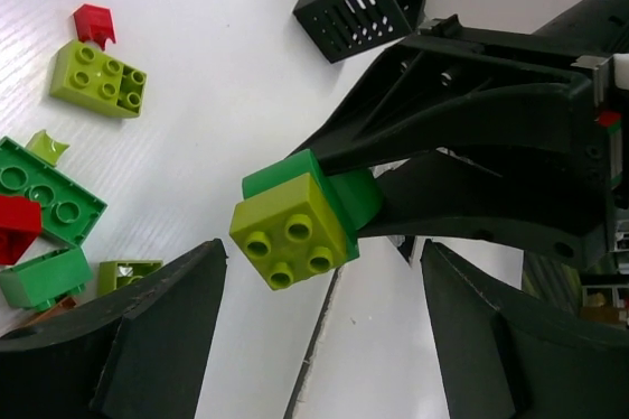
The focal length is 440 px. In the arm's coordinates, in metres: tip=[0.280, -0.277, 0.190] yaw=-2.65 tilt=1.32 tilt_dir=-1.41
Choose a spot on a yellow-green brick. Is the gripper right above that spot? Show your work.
Yellow-green brick: pixel (288, 230)
Going straight down, the gripper lands at: (276, 257)
Gap right in the picture ≈ -0.005 m (as if seen from straight overhead; perspective puts the point's pixel right of the landing spot)
Gap up in the picture ≈ 0.008 m
Picture right, in the arm's axes = (cos(yaw), sin(yaw)) = (cos(-2.65), sin(-2.65)) = (-0.882, -0.472)
Picture up, in the arm's axes = (-sin(yaw), cos(yaw)) = (0.472, -0.882)
Move = gap right × picture right + gap up × picture up = -0.005 × (-0.882, -0.472) + 0.008 × (0.472, -0.882) = (0.008, -0.005) m
New position = tip + move = (0.280, -0.277) + (0.008, -0.005) = (0.288, -0.282) m
Distance to move = √(0.008² + (-0.005)²) = 0.009 m
Lined up (within 0.02 m)? 0.009 < 0.02, so yes
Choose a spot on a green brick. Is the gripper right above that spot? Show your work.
Green brick: pixel (31, 285)
Going straight down, the gripper lands at: (276, 257)
Gap right in the picture ≈ -0.038 m
Gap up in the picture ≈ -0.005 m
Picture right, in the arm's axes = (cos(yaw), sin(yaw)) = (cos(-2.65), sin(-2.65)) = (-0.882, -0.472)
Picture up, in the arm's axes = (-sin(yaw), cos(yaw)) = (0.472, -0.882)
Move = gap right × picture right + gap up × picture up = -0.038 × (-0.882, -0.472) + (-0.005) × (0.472, -0.882) = (0.031, 0.022) m
New position = tip + move = (0.280, -0.277) + (0.031, 0.022) = (0.311, -0.255) m
Distance to move = √(0.031² + 0.022²) = 0.038 m
Lined up (within 0.02 m)? 0.038 ≥ 0.02, so no
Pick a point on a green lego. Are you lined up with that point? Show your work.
Green lego: pixel (92, 78)
Going straight down, the gripper lands at: (276, 257)
Gap right in the picture ≈ -0.024 m
Gap up in the picture ≈ 0.118 m
Picture right, in the arm's axes = (cos(yaw), sin(yaw)) = (cos(-2.65), sin(-2.65)) = (-0.882, -0.472)
Picture up, in the arm's axes = (-sin(yaw), cos(yaw)) = (0.472, -0.882)
Move = gap right × picture right + gap up × picture up = -0.024 × (-0.882, -0.472) + 0.118 × (0.472, -0.882) = (0.077, -0.093) m
New position = tip + move = (0.280, -0.277) + (0.077, -0.093) = (0.357, -0.370) m
Distance to move = √(0.077² + (-0.093)²) = 0.121 m
Lined up (within 0.02 m)? 0.121 ≥ 0.02, so no
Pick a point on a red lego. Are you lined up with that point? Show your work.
Red lego: pixel (9, 219)
Going straight down, the gripper lands at: (276, 257)
Gap right in the picture ≈ -0.053 m
Gap up in the picture ≈ 0.025 m
Picture right, in the arm's axes = (cos(yaw), sin(yaw)) = (cos(-2.65), sin(-2.65)) = (-0.882, -0.472)
Picture up, in the arm's axes = (-sin(yaw), cos(yaw)) = (0.472, -0.882)
Move = gap right × picture right + gap up × picture up = -0.053 × (-0.882, -0.472) + 0.025 × (0.472, -0.882) = (0.059, 0.003) m
New position = tip + move = (0.280, -0.277) + (0.059, 0.003) = (0.339, -0.274) m
Distance to move = √(0.059² + 0.003²) = 0.059 m
Lined up (within 0.02 m)? 0.059 ≥ 0.02, so no
